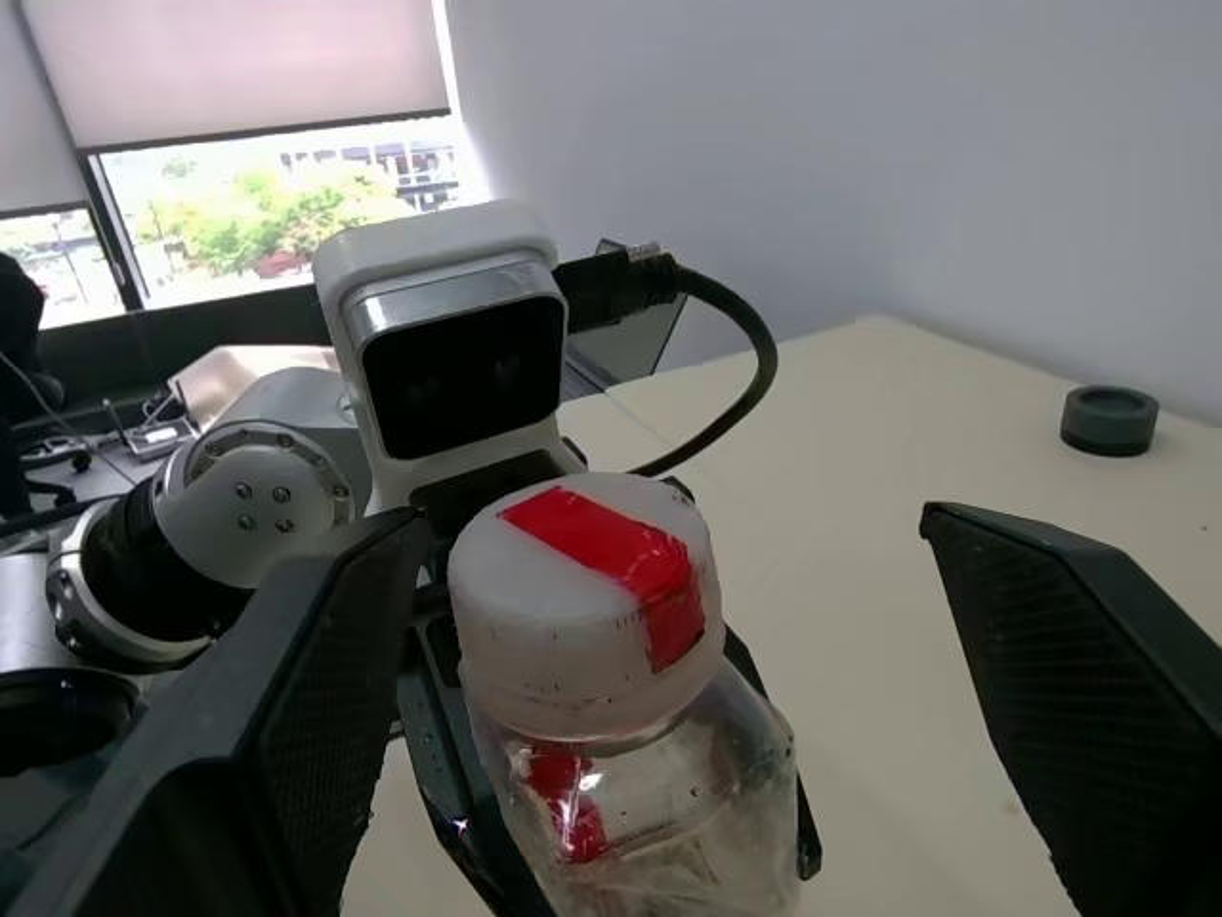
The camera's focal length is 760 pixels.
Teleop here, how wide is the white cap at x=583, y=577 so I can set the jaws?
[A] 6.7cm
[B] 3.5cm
B
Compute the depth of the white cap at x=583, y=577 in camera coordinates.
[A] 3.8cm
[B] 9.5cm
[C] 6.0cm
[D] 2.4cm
B
